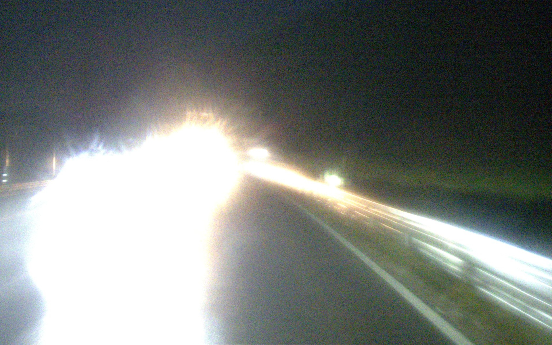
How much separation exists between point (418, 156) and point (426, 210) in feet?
45.0

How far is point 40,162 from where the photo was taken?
3418 cm

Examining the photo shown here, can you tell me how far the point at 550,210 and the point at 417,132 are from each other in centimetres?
2716

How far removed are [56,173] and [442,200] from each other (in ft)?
61.5

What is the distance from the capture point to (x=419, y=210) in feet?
73.2

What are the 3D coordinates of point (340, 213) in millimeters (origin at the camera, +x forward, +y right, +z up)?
(25283, 1695, -1140)

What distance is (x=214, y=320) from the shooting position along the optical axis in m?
9.55

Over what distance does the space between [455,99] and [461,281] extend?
19130 mm

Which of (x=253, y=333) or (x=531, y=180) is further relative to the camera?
(x=531, y=180)

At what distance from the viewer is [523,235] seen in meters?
15.2

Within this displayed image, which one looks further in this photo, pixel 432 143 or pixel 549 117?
pixel 432 143

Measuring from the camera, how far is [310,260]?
1447cm

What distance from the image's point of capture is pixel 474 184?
2182 cm

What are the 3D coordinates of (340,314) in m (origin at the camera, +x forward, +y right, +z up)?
(9.56, 0.65, -1.40)

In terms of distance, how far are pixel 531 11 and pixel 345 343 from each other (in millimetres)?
21805

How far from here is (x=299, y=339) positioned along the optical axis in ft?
27.6

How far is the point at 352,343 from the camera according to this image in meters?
8.33

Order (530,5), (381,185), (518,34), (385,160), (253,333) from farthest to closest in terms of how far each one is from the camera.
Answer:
(385,160)
(381,185)
(530,5)
(518,34)
(253,333)

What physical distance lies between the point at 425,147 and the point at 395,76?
1996 centimetres

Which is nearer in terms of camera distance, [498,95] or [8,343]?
[8,343]

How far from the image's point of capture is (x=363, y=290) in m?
11.4

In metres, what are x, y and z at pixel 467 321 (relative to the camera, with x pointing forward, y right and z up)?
(9.10, 1.78, -1.40)

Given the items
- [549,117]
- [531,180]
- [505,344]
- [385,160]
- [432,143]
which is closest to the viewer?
[505,344]
